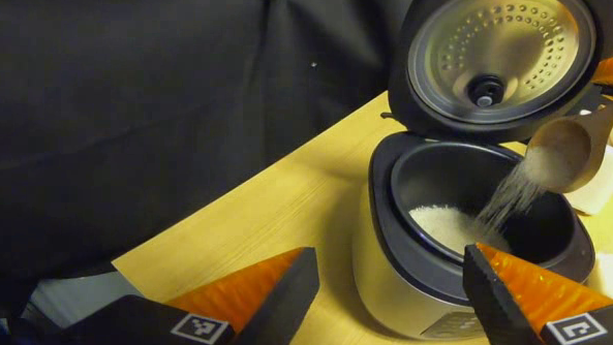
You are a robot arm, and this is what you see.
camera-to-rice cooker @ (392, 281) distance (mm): 239
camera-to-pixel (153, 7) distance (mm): 562
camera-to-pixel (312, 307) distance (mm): 337
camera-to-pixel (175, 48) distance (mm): 670
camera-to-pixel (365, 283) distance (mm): 291
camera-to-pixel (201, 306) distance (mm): 106
